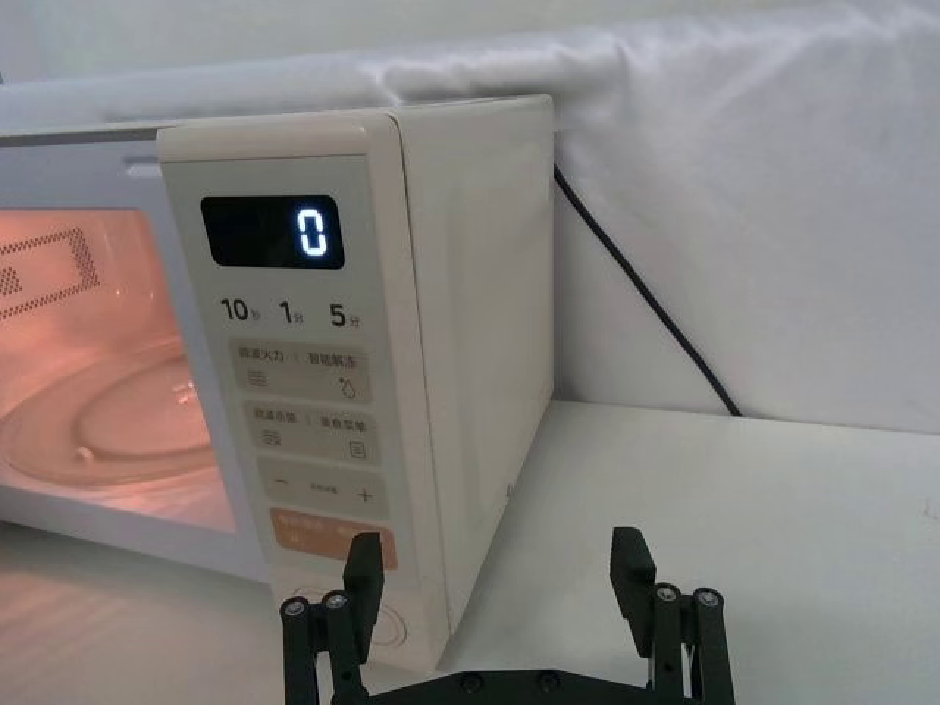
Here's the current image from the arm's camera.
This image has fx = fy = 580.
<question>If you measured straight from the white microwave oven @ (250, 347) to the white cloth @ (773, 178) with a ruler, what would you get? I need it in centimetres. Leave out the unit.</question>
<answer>36.3</answer>
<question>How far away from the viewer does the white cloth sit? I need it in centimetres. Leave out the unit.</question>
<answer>39.7</answer>
